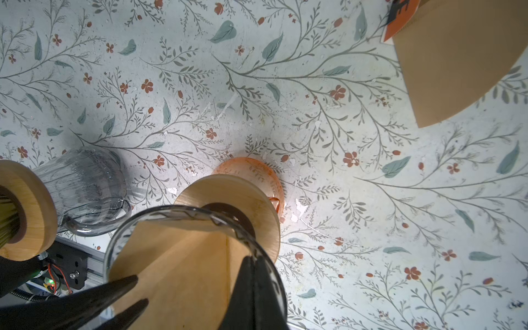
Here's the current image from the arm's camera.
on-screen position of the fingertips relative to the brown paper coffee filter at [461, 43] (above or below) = Below
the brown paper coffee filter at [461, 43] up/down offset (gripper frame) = Up by 0.10 meters
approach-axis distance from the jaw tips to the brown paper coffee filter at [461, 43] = 0.11 meters
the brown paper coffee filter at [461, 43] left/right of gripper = Right
